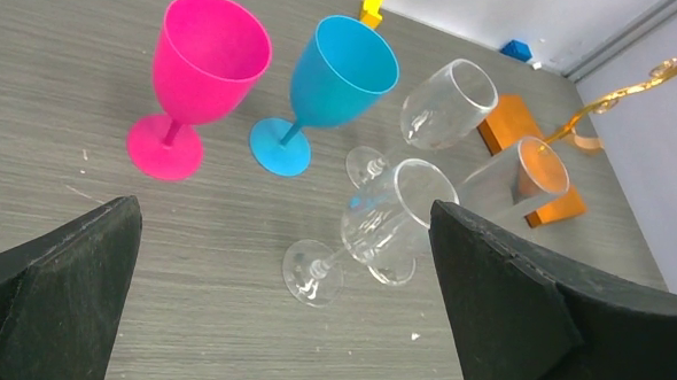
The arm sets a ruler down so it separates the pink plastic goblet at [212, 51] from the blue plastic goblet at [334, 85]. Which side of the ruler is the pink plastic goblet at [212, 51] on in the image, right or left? left
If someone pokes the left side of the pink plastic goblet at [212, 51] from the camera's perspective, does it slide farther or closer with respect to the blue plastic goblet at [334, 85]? closer
